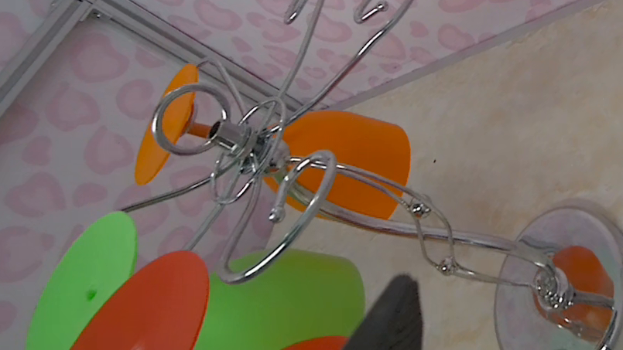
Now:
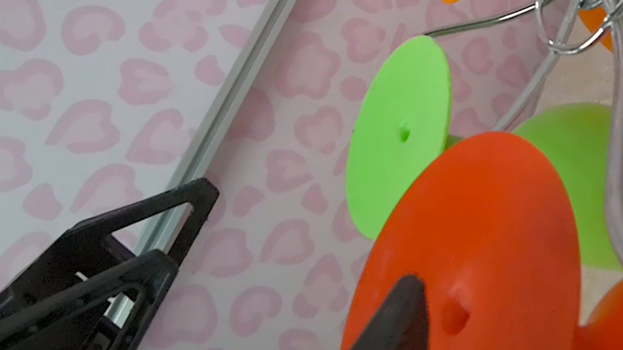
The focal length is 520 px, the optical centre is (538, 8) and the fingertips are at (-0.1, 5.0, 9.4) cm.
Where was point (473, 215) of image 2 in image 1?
[149, 302]
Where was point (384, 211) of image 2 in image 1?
out of view
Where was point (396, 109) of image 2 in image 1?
[84, 277]
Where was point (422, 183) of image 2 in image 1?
[101, 313]
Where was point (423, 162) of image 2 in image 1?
[110, 307]
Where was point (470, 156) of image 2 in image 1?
[145, 278]
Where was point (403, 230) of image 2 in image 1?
[81, 349]
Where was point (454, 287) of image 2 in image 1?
[132, 349]
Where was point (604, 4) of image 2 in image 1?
[253, 169]
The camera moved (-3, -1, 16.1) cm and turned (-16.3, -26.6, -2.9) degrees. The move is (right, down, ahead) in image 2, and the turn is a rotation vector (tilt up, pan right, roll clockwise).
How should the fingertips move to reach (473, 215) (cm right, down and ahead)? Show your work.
Same point in image 1: (149, 302)
Lens distortion: small, but non-square pixels can throw off triangulation
Depth ~ 12.4 cm
Right of the camera ~ -1.5 cm
Down from the camera ~ 4.6 cm
From the fingertips = (right, down, depth) - fingertips = (-1.5, 4.6, 12.4) - (-0.1, 5.0, 9.4) = (-1.4, -0.4, 3.0) cm
Between the fingers? no
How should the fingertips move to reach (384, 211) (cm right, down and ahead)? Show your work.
Same point in image 1: out of view, so can't triangulate
Depth ~ 19.9 cm
Right of the camera ~ -5.9 cm
Down from the camera ~ 7.3 cm
From the fingertips = (right, down, depth) - fingertips = (-5.9, 7.3, 19.9) - (-0.1, 5.0, 9.4) = (-5.8, 2.3, 10.5) cm
Between the fingers? no
